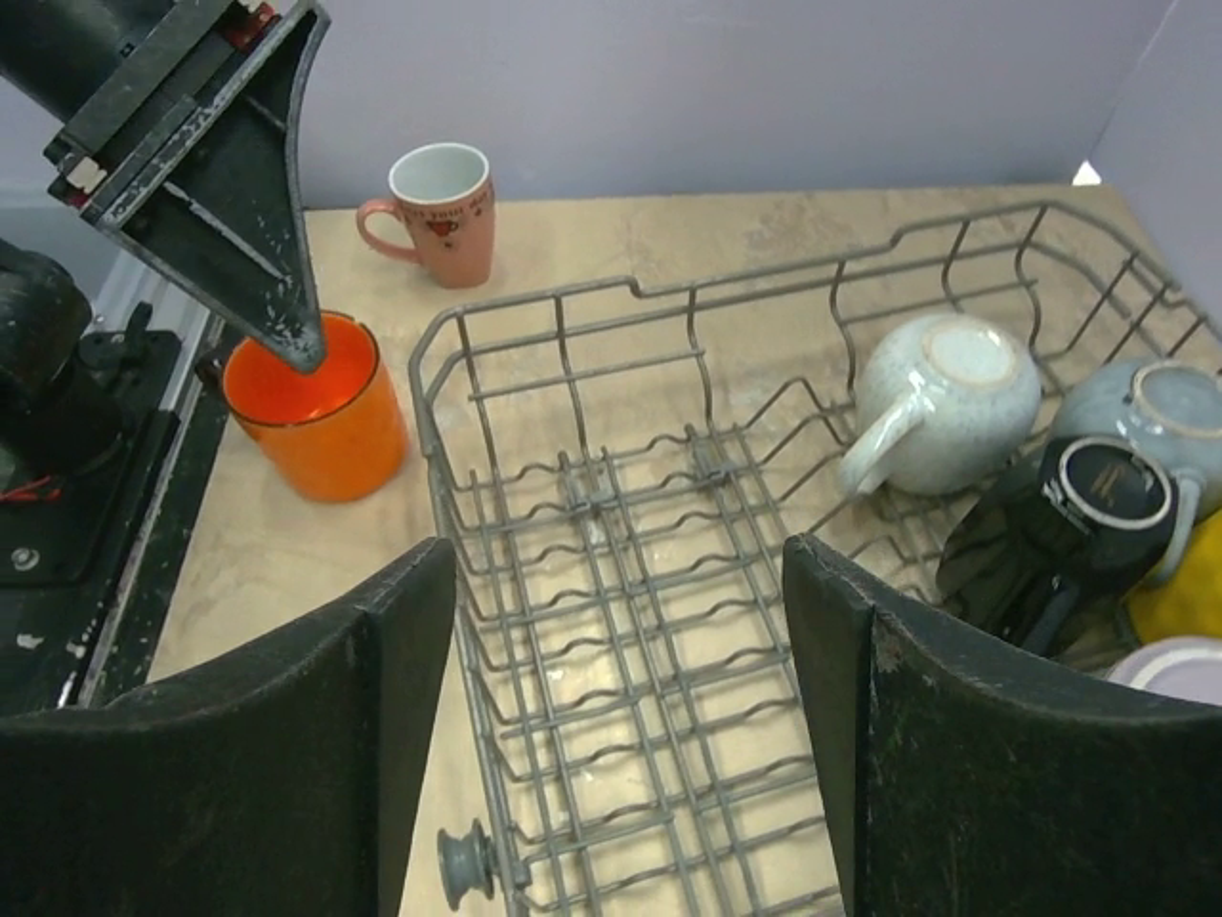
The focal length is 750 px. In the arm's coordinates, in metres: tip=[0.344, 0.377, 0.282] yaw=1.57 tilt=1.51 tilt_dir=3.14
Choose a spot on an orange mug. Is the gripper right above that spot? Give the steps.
Orange mug: pixel (443, 199)
Spot straight below the gripper: (624, 809)
Gap right in the picture ≈ -0.117 m
Gap up in the picture ≈ 0.359 m
Picture right, in the arm's axes = (cos(yaw), sin(yaw)) = (cos(1.57), sin(1.57)) = (0.001, 1.000)
Picture up, in the arm's axes = (-sin(yaw), cos(yaw)) = (-1.000, 0.001)
Move = gap right × picture right + gap up × picture up = -0.117 × (0.001, 1.000) + 0.359 × (-1.000, 0.001) = (-0.359, -0.117) m
Target = tip + move = (0.344, 0.377) + (-0.359, -0.117) = (-0.015, 0.260) m
Length of the move = √((-0.359)² + (-0.117)²) = 0.378 m
Lined up (within 0.02 m)? 0.378 ≥ 0.02, so no
